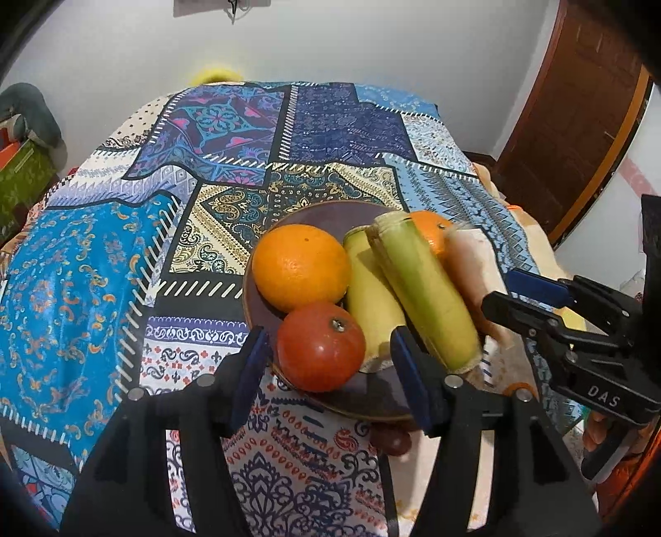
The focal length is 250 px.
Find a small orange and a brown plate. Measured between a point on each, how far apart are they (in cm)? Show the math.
Small orange: pixel (301, 265), depth ≈ 14.6 cm
Brown plate: pixel (370, 396), depth ≈ 14.0 cm
Difference in the image plane ≈ 9.0 cm
Depth difference = 14.6 − 14.0 = 0.6 cm
Distance = √(difference in the image plane² + depth difference²) = √(9.0² + 0.6²) = 9.0 cm
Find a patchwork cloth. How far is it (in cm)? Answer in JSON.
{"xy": [124, 288], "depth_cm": 14.6}
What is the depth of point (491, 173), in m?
1.697
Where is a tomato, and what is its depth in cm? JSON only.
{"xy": [320, 345], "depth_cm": 11.6}
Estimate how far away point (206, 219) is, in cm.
21.7
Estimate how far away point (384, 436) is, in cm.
12.7
